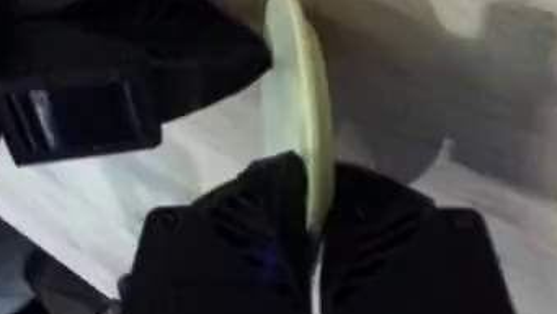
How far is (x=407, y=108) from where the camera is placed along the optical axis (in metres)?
0.231

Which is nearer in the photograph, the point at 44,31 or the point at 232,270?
the point at 232,270

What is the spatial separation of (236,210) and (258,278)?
2.9 centimetres

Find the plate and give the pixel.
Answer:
(299,105)

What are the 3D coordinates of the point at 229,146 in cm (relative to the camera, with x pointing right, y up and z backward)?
(-2.6, 0.6, -32.1)

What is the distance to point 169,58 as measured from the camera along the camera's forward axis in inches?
8.63

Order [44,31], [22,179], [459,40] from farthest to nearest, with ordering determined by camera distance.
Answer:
1. [22,179]
2. [44,31]
3. [459,40]

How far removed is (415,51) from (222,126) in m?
0.130

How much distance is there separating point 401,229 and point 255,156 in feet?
0.567

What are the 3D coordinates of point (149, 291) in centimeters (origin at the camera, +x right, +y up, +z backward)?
(-2.7, -2.8, -12.9)

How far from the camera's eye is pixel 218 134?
1.057 feet

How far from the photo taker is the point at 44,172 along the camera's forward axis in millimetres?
505

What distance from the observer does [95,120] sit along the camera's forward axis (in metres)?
0.214

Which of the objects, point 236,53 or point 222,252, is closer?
point 222,252

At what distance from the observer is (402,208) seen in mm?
153

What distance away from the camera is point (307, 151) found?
0.167 metres

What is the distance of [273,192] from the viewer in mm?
160
